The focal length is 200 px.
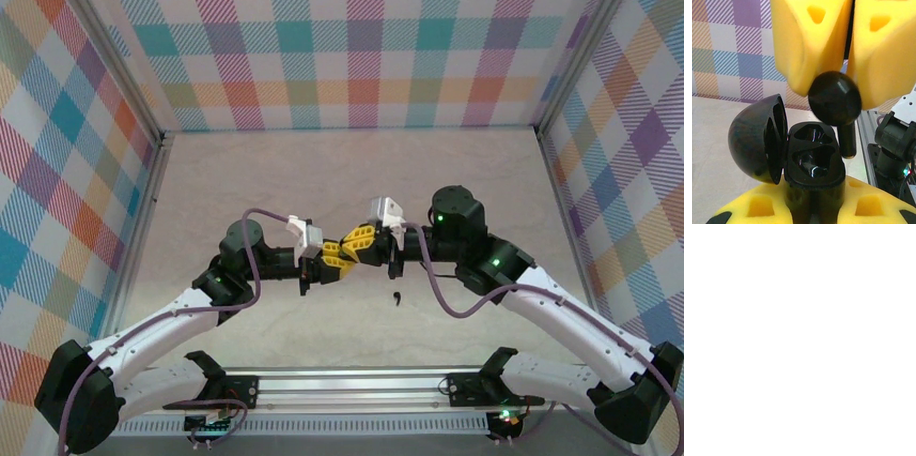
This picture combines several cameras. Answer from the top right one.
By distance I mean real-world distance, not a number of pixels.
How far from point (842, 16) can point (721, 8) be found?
719mm

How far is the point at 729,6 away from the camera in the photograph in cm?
64.0

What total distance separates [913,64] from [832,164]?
4.0cm

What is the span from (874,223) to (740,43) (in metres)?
0.728

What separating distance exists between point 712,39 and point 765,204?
2.460 feet

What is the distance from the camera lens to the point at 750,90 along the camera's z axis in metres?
0.771

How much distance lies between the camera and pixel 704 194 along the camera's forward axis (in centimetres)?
39.2

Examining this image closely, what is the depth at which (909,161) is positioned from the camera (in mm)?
387

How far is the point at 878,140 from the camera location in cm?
41.0

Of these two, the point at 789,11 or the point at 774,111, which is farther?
the point at 774,111

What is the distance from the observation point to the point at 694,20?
2.212 feet

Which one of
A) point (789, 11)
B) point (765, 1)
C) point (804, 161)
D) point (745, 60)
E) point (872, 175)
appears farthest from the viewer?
point (745, 60)

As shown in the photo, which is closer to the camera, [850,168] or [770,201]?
[770,201]

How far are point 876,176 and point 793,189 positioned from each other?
17.16 inches

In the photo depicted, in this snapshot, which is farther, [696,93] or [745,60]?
[696,93]

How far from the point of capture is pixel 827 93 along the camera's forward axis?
0.163 ft

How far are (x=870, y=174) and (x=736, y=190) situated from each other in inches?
11.57

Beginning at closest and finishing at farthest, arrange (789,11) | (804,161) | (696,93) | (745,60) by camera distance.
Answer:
(789,11), (804,161), (745,60), (696,93)

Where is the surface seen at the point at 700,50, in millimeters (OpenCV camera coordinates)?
(-365, -216, 722)

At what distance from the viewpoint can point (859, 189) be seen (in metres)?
0.071

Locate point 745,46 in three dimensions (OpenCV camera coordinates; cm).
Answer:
(-20.1, -22.3, 69.5)

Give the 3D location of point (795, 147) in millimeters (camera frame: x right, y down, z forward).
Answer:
(-3, 14, 78)

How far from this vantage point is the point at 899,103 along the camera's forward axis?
0.388 meters
